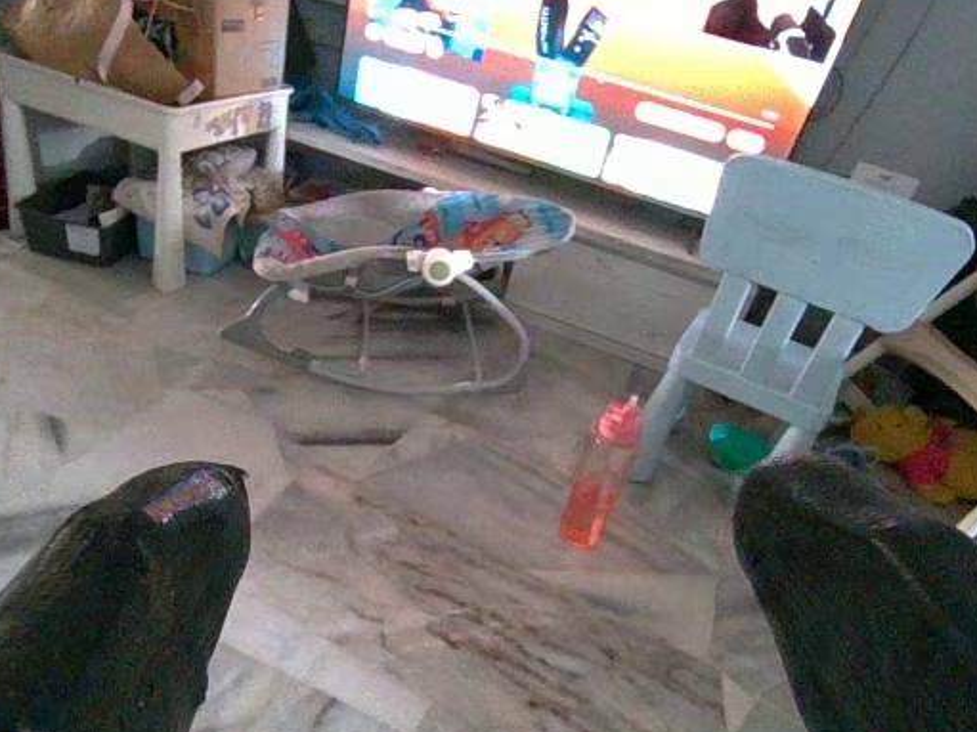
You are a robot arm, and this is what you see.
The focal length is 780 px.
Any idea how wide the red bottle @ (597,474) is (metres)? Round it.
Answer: 0.08 metres.
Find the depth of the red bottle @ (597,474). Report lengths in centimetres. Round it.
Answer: 125 centimetres.
